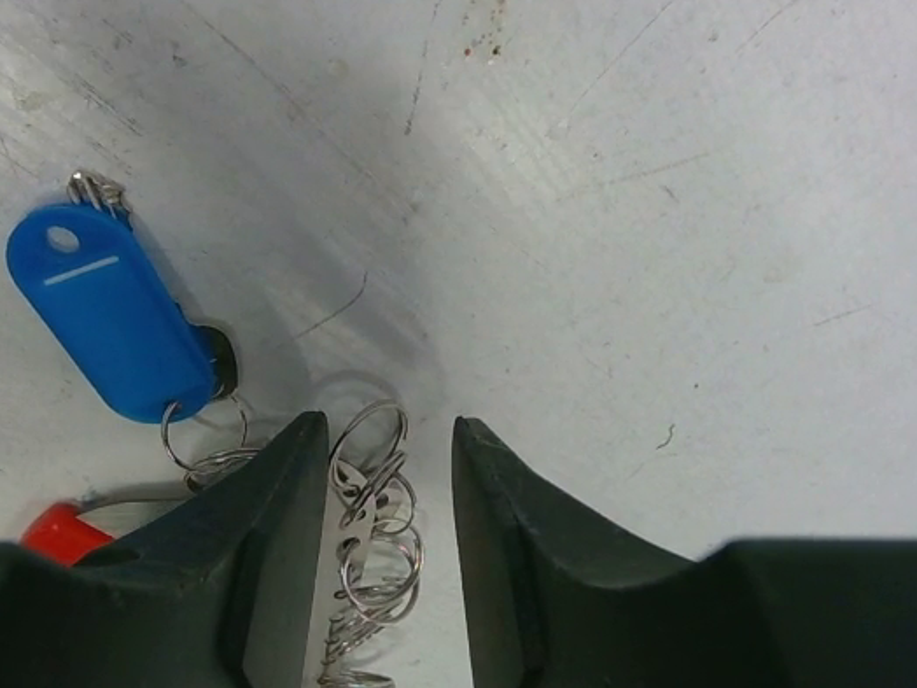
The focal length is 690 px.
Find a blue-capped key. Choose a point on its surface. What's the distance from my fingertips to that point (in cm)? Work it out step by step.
Where the fingertips would meet: at (388, 424), depth ≈ 14.9 cm
Blue-capped key: at (81, 268), depth ≈ 11.7 cm
Forward = object depth - fingertip depth = 11.7 - 14.9 = -3.2 cm
Right of the fingertips ≈ -5.2 cm
Down from the fingertips ≈ -3.0 cm
Distance = √(forward² + right² + down²) = √((-3.2)² + (-5.2)² + (-3.0)²) = 6.8 cm
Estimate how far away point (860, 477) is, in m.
0.253
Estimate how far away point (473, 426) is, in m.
0.130
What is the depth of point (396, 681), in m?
0.238
